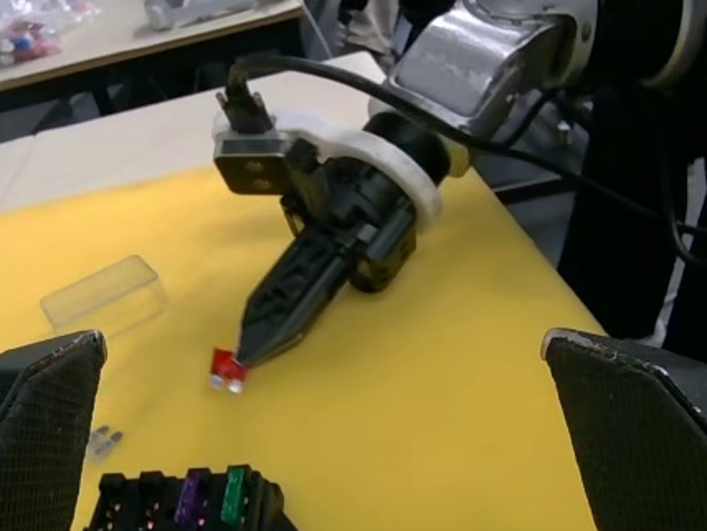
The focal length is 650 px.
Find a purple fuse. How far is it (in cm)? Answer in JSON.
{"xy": [189, 502], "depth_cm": 21.0}
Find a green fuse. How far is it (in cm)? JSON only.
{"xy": [233, 492], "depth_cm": 20.8}
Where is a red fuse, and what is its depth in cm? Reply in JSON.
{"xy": [228, 373], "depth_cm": 29.9}
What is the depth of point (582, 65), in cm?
31.0
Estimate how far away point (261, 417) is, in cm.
27.8
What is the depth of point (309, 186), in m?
0.291
